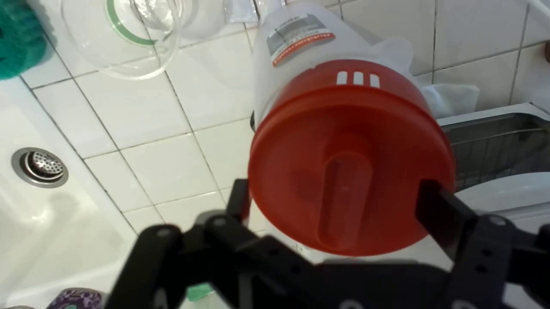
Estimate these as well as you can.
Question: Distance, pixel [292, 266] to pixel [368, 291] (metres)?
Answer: Close to 0.021 metres.

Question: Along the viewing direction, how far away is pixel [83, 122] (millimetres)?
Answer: Maybe 425 millimetres.

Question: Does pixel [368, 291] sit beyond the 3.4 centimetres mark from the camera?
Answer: Yep

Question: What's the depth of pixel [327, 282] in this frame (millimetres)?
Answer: 77 millimetres.

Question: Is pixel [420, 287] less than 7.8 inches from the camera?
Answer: Yep

